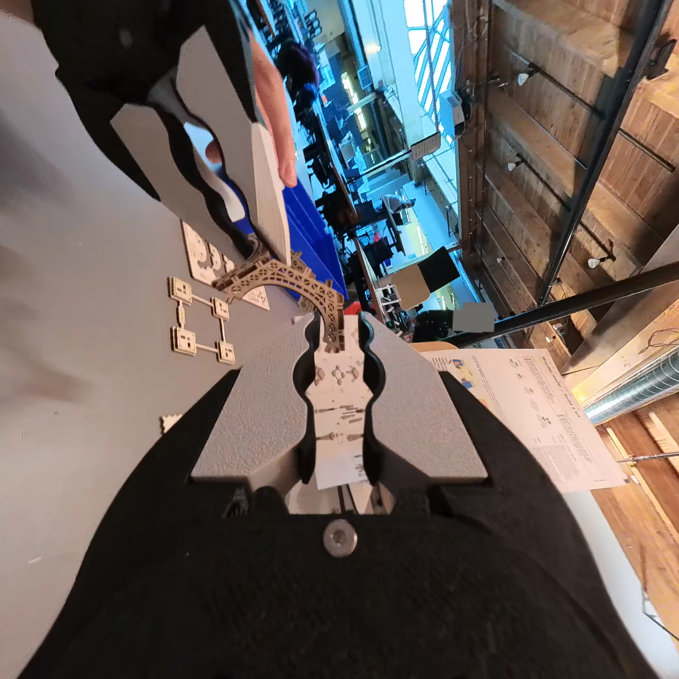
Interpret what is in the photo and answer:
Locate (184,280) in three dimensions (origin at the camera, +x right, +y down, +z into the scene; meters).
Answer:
(-0.173, -0.066, 0.316)

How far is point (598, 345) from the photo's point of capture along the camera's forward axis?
132.51 inches

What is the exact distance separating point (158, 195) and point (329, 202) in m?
3.761

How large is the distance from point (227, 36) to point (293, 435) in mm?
163

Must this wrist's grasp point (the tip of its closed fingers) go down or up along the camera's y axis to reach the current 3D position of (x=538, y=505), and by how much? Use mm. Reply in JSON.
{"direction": "down", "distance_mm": 48}

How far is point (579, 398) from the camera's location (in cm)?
439.7

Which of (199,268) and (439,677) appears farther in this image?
(199,268)

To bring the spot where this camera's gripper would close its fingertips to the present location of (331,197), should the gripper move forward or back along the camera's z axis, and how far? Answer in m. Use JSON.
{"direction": "forward", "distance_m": 3.335}

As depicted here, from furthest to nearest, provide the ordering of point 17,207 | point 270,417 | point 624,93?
1. point 624,93
2. point 17,207
3. point 270,417

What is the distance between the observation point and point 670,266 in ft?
2.535

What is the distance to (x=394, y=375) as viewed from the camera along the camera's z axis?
92mm

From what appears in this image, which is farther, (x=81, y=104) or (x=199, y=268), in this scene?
(x=199, y=268)

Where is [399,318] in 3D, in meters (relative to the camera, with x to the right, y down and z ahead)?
(0.518, -0.185, 2.461)

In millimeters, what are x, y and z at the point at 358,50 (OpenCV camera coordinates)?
(319, -4964, 4897)

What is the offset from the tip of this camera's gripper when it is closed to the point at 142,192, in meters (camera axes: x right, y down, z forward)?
(-0.211, -0.143, 0.152)

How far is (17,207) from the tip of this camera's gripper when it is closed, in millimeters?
232

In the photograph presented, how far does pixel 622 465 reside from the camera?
449.9 centimetres

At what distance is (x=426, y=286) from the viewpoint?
2.079 meters

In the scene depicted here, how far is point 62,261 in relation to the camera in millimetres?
206

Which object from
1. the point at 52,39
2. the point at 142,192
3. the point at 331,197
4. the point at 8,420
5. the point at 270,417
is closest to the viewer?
the point at 270,417

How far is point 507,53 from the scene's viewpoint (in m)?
3.942

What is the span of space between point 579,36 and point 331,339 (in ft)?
14.219

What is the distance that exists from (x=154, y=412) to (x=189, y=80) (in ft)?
0.722

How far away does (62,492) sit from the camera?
0.535 ft

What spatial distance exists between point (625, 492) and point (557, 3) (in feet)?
22.409

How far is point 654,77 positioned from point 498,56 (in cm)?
293.3

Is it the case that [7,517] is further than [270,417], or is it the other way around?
[7,517]
